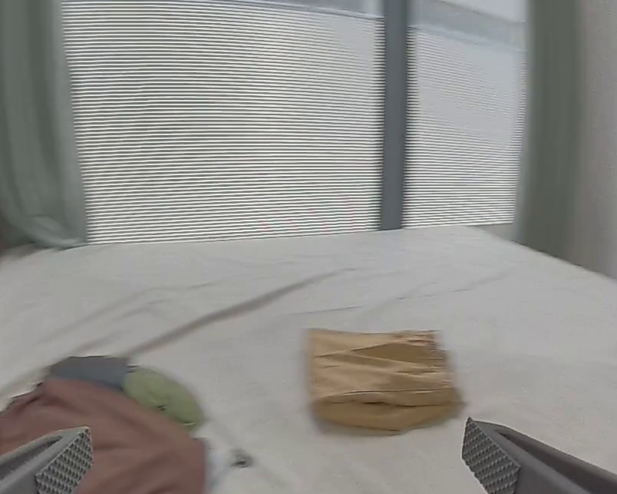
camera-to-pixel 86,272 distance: 1.05 m
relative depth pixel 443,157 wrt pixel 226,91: 0.38 m
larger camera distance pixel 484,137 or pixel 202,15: Pixel 484,137
